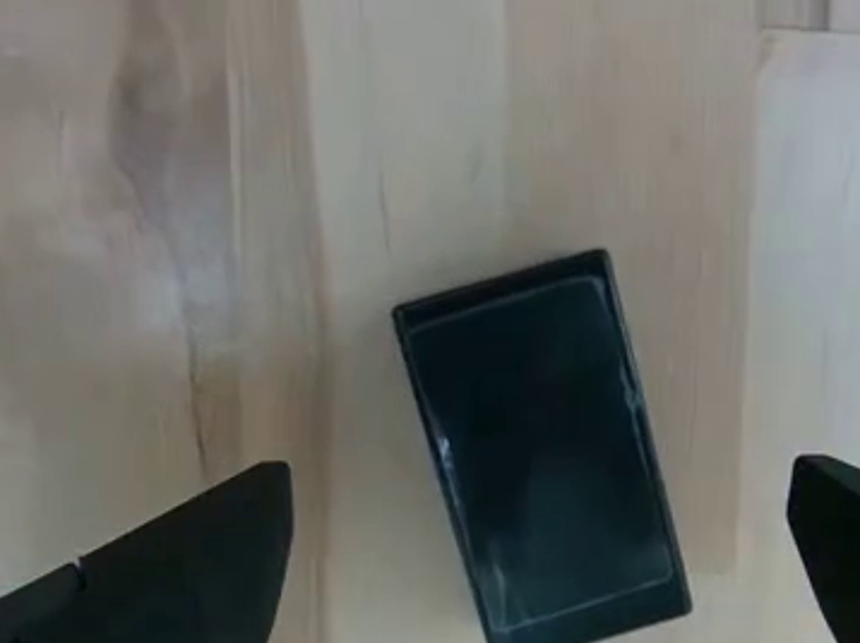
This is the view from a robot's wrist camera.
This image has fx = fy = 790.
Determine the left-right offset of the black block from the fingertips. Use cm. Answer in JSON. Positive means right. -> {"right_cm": -0.2}
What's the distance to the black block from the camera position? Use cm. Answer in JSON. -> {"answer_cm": 12.0}
